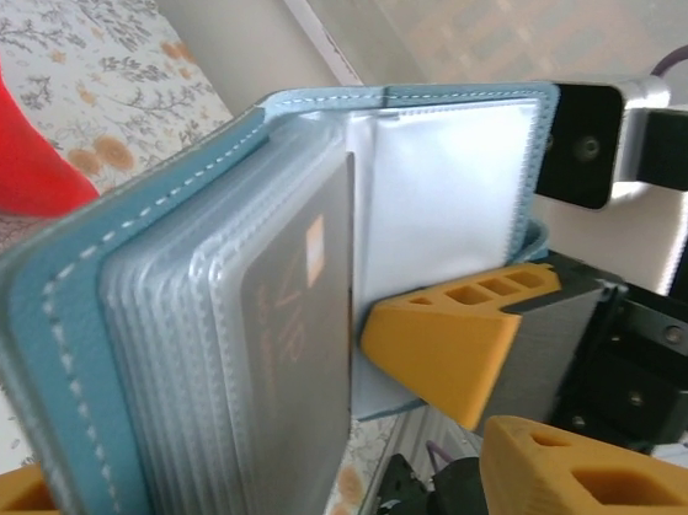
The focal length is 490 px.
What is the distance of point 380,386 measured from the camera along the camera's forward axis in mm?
148

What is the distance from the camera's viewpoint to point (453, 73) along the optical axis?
69.6cm

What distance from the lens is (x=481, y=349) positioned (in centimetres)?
12.6

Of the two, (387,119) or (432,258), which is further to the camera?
(432,258)

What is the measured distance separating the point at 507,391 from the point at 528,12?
0.658 m

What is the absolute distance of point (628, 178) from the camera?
15.8 cm

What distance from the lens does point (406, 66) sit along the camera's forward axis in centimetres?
71.3

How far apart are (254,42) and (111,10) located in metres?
0.226

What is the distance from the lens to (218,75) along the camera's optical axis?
77.8cm

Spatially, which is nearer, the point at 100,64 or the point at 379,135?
the point at 379,135

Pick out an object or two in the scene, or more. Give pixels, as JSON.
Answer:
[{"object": "grey VIP credit card", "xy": [302, 325]}]

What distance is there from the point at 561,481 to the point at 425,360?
0.064 m

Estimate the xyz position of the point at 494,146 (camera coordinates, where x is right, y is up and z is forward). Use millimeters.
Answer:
(39, 29, 128)

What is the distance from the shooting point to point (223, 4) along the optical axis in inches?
29.43

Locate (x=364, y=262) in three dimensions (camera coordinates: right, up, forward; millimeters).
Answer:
(5, -1, 126)

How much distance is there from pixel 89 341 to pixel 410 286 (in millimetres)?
104

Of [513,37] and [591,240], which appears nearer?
[591,240]

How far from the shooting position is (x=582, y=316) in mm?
142
